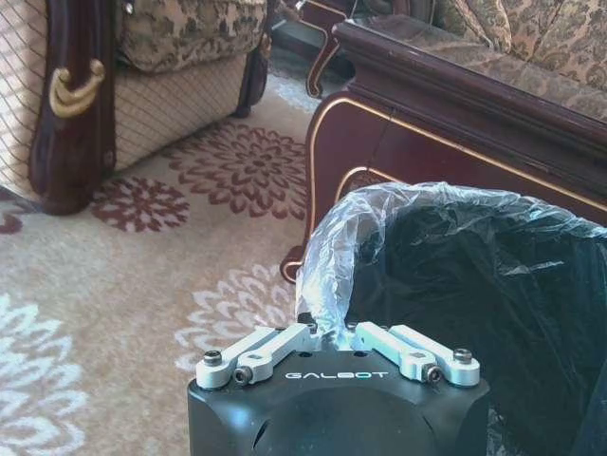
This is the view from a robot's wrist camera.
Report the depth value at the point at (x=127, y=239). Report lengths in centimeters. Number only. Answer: 76.8
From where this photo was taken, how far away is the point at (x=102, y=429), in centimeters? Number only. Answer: 49.2
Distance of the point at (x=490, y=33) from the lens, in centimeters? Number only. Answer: 155.1
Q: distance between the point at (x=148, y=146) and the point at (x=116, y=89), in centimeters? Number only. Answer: 20.4
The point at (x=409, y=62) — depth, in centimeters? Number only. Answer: 50.2
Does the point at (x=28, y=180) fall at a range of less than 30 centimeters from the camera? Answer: No
